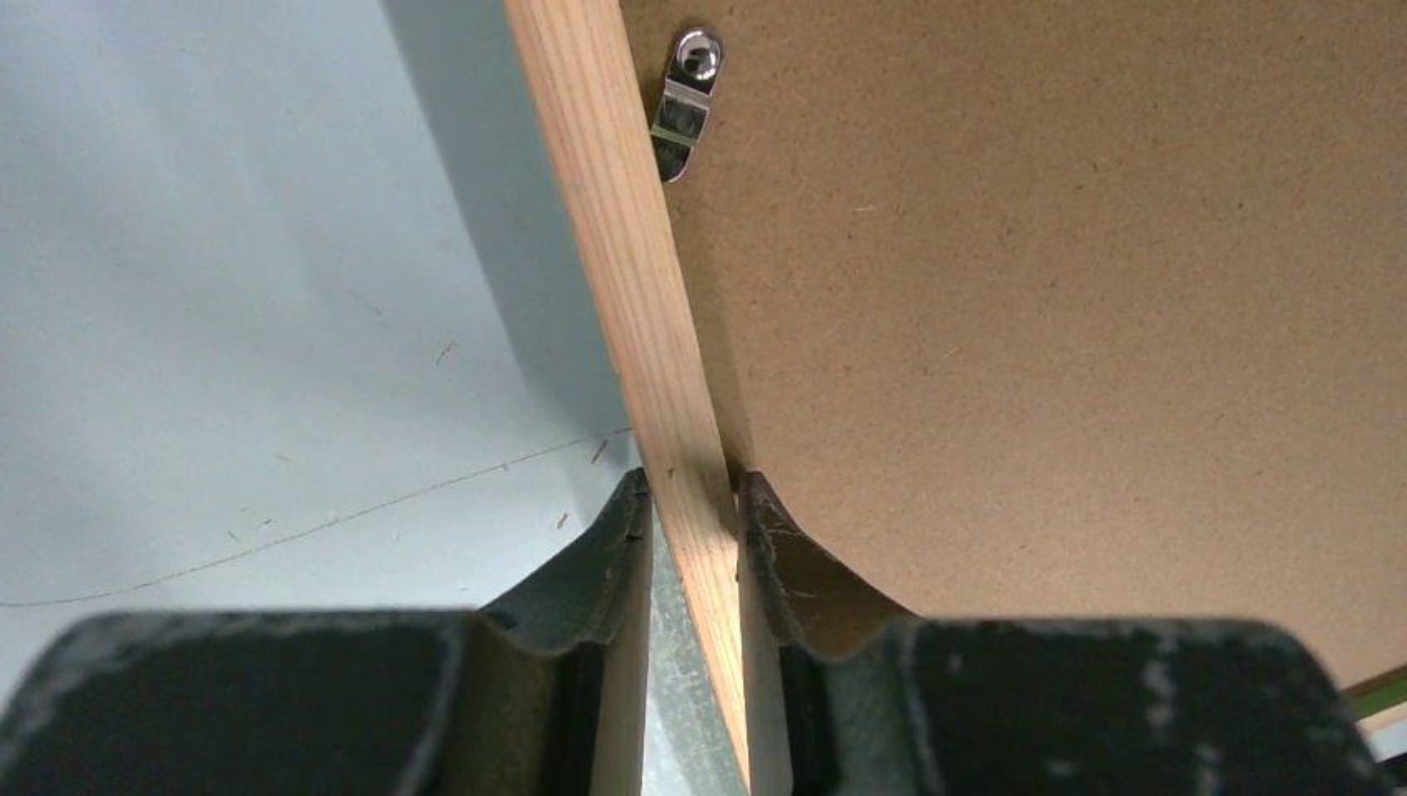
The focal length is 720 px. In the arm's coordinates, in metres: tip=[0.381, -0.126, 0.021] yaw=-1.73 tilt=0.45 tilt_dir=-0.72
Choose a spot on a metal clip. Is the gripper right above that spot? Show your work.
Metal clip: at (696, 58)
Where the gripper would land: (701, 490)
Gap right in the picture ≈ 0.000 m
Gap up in the picture ≈ 0.081 m
Picture right, in the arm's axes = (cos(yaw), sin(yaw)) = (cos(-1.73), sin(-1.73)) = (-0.159, -0.987)
Picture up, in the arm's axes = (-sin(yaw), cos(yaw)) = (0.987, -0.159)
Move = gap right * picture right + gap up * picture up = 0.000 * (-0.159, -0.987) + 0.081 * (0.987, -0.159) = (0.080, -0.013) m
New position = tip + move = (0.381, -0.126) + (0.080, -0.013) = (0.461, -0.139) m
Length of the move = sqrt(0.080^2 + (-0.013)^2) = 0.081 m
Lined up (within 0.02 m)? 0.081 >= 0.02, so no
